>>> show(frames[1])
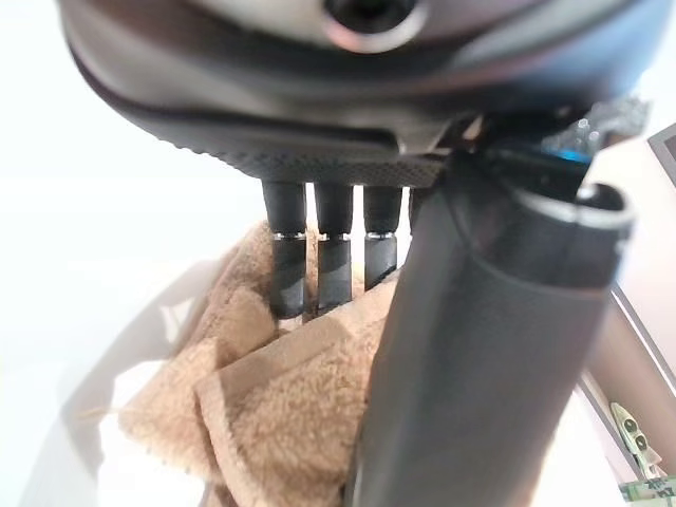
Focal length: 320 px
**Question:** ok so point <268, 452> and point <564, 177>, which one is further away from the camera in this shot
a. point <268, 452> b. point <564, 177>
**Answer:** a

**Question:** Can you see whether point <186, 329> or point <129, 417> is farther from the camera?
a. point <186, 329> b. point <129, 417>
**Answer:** a

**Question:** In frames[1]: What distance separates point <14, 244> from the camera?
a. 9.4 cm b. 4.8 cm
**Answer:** a

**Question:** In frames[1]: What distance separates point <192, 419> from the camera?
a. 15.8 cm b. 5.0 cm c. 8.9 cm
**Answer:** c

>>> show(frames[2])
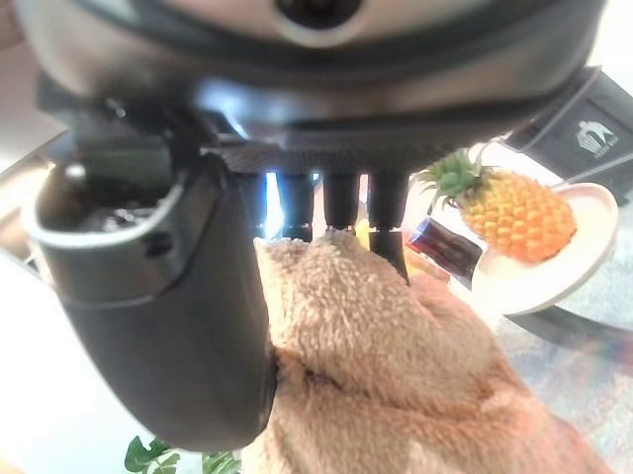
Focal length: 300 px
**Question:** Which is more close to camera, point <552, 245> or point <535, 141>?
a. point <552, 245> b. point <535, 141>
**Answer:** a

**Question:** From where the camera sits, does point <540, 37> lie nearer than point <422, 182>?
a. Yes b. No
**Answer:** a

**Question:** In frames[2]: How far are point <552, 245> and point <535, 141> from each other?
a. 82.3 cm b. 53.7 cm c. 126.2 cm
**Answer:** b

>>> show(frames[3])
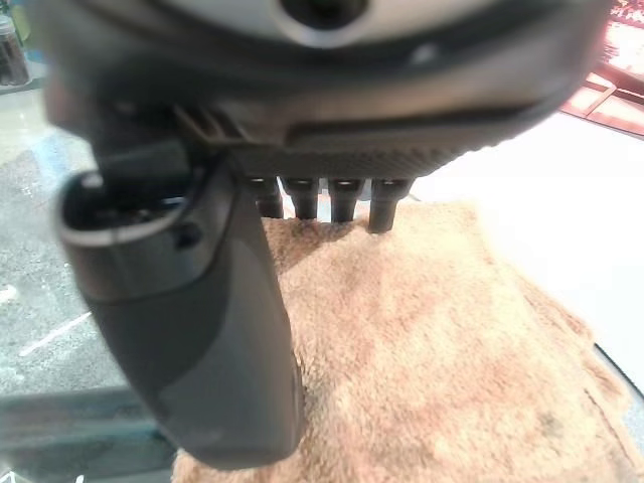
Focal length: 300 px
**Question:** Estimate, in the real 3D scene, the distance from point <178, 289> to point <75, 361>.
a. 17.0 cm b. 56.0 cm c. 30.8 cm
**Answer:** a

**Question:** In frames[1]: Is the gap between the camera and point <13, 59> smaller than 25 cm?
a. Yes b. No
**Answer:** a

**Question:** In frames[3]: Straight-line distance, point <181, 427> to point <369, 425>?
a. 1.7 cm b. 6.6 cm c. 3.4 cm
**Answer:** b

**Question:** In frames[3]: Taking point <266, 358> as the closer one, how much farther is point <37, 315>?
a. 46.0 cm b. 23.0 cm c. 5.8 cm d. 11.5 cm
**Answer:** d

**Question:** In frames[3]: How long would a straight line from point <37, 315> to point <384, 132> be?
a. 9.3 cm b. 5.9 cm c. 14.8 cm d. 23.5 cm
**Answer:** d

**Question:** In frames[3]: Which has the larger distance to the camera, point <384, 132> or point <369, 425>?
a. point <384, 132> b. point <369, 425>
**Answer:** b

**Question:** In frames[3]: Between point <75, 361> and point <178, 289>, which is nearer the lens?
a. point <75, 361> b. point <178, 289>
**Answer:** b

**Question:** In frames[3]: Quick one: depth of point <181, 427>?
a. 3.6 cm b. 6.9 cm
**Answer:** b

